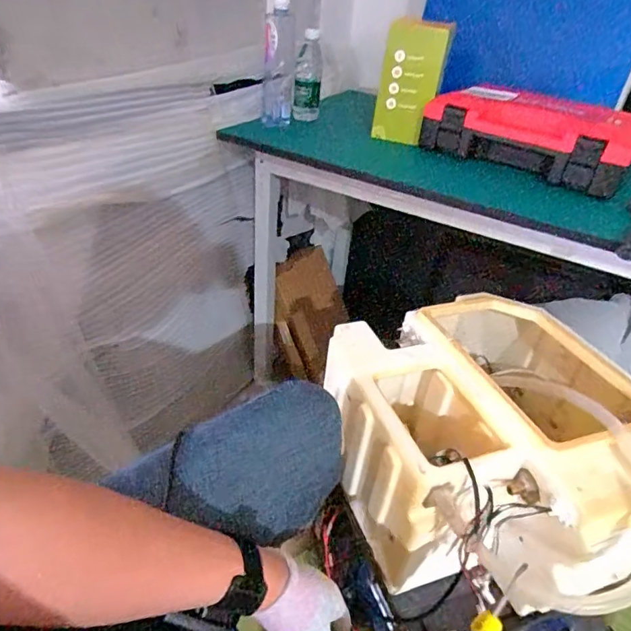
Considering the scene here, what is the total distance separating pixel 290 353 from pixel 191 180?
579 millimetres

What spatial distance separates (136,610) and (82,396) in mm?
551

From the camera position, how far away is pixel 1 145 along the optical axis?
61.4 centimetres

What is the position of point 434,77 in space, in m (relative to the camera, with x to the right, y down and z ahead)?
(0.232, -0.469, 0.938)

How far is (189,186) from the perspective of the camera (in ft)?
3.08

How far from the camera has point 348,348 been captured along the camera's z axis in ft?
2.27

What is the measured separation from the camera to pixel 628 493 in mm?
502

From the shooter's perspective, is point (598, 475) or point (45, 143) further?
point (45, 143)

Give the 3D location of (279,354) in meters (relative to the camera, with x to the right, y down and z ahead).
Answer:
(-0.105, 0.109, 1.339)

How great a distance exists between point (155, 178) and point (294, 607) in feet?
2.37

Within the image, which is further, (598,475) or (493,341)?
(493,341)

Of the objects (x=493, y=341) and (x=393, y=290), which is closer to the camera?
(x=493, y=341)

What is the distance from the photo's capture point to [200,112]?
902mm

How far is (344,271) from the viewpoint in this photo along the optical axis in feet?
5.12

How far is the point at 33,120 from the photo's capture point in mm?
645

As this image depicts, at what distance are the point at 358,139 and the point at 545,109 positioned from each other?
1.192 ft

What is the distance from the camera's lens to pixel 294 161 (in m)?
0.91

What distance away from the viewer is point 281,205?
1.22 m

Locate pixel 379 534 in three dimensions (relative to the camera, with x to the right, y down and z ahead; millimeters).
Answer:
(84, 288, 626)

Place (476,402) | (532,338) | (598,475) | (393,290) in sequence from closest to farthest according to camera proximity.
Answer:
(598,475) < (476,402) < (532,338) < (393,290)

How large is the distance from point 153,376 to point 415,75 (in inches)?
30.85

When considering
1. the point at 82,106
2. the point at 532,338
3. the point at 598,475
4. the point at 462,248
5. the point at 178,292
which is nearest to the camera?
the point at 598,475

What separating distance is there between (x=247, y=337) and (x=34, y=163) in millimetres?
716
